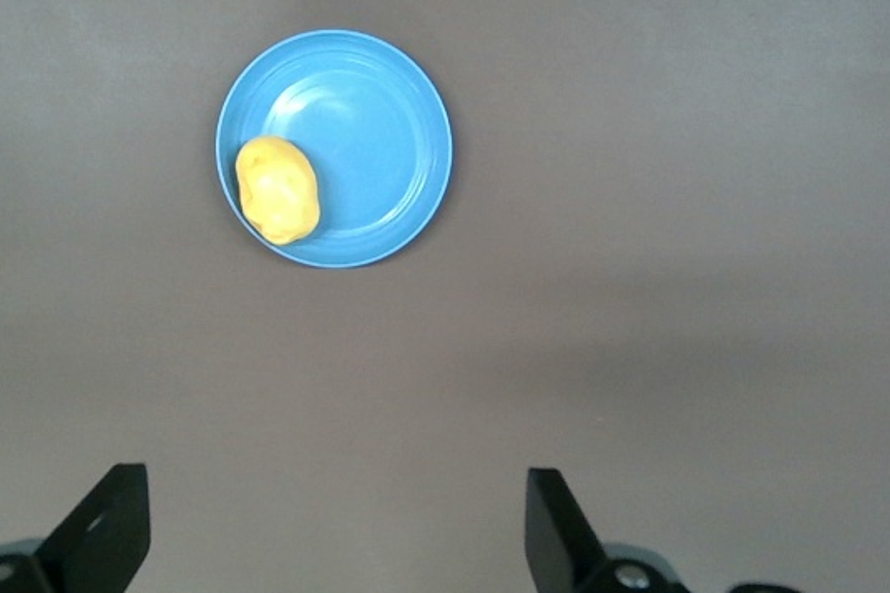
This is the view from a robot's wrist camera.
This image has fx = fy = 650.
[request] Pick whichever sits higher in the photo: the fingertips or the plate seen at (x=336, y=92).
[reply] the plate seen at (x=336, y=92)
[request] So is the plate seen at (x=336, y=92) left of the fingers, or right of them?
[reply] left
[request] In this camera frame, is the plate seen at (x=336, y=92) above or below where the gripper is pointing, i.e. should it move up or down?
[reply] up
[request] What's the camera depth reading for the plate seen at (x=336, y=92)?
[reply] 55.2 centimetres
